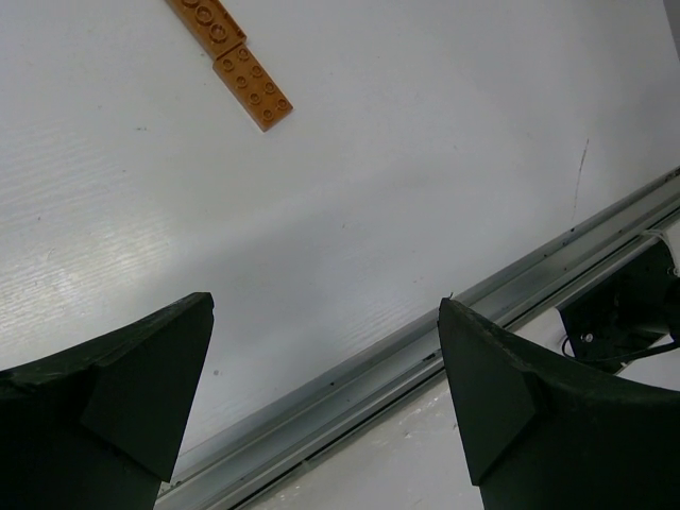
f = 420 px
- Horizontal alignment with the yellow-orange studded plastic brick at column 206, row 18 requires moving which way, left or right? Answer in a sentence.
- With the gripper as reference, the yellow-orange studded plastic brick at column 206, row 18 sits to the left.
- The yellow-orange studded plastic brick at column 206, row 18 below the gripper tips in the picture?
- No.
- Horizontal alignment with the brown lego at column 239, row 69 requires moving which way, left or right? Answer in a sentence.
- With the gripper as reference, the brown lego at column 239, row 69 sits to the left.
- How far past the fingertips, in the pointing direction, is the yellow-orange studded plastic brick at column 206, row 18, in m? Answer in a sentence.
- The forward offset of the yellow-orange studded plastic brick at column 206, row 18 from the gripper's fingertips along the approach axis is 0.267 meters.
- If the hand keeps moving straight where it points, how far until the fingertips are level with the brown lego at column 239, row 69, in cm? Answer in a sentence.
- In the gripper's forward direction, the gap from the tips to the brown lego at column 239, row 69 measures 24.3 centimeters.
